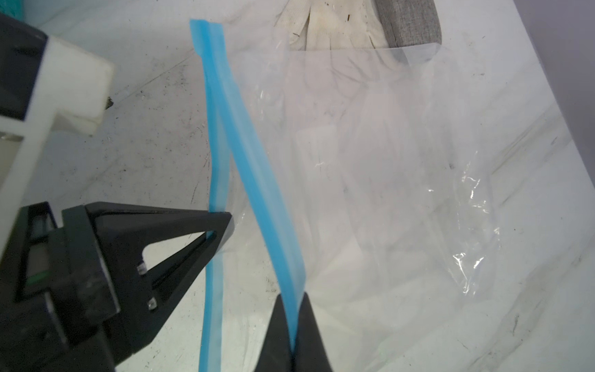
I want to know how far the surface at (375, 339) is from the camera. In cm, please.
23.9 centimetres
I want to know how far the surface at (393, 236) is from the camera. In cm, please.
25.9 centimetres
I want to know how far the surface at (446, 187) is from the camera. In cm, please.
27.9 centimetres
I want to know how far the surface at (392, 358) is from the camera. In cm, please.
23.8 centimetres
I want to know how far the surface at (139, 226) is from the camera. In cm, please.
11.2 centimetres
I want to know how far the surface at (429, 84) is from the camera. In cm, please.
30.1 centimetres
